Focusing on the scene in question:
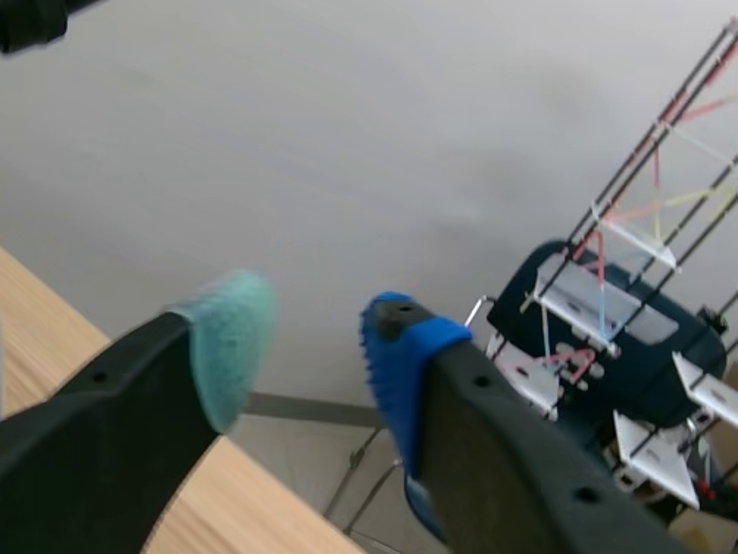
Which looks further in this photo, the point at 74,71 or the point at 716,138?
the point at 716,138

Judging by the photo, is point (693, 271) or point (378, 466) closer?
point (693, 271)

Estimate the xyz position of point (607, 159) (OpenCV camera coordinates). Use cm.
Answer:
(50.9, -25.0, 123.6)

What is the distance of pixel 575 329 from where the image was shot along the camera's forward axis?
1.043m

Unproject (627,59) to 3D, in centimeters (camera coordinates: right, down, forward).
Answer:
(49.4, -41.7, 111.4)

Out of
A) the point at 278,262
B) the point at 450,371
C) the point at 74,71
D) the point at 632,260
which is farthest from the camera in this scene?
the point at 278,262

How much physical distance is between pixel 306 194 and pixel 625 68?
665 mm

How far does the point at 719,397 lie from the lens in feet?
3.137

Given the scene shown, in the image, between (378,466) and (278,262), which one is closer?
(278,262)

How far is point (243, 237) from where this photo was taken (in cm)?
117.6

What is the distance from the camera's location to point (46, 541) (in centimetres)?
6.7

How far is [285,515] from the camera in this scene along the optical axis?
0.458 metres

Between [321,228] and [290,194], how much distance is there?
0.348 ft

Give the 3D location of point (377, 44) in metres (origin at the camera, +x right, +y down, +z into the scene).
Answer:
(0.014, -0.401, 1.006)

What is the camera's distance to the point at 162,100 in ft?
3.194

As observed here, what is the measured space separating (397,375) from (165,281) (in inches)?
46.01

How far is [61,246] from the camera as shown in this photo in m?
1.077

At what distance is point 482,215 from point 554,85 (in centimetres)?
29.7

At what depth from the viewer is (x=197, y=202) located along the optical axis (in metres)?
1.101

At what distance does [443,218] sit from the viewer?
1.255 metres

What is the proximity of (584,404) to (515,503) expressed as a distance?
44.82 inches

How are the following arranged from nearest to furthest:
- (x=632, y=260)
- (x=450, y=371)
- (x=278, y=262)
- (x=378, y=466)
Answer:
(x=450, y=371) < (x=632, y=260) < (x=278, y=262) < (x=378, y=466)

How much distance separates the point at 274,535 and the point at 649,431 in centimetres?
86.3
